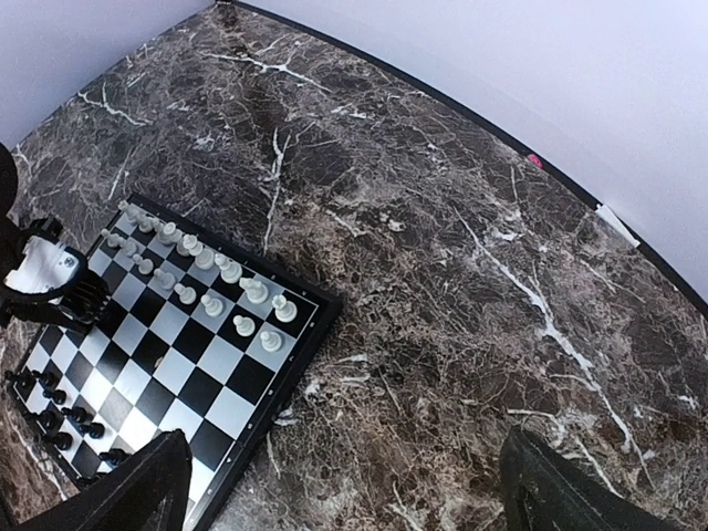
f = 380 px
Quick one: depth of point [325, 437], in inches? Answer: Close to 10.9 inches.
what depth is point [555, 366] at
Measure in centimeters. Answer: The camera is 27.9 centimeters from point [555, 366].
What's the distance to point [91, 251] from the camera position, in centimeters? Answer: I'd say 36.0 centimeters.
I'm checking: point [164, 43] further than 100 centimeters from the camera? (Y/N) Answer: N
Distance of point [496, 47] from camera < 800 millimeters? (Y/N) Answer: Y
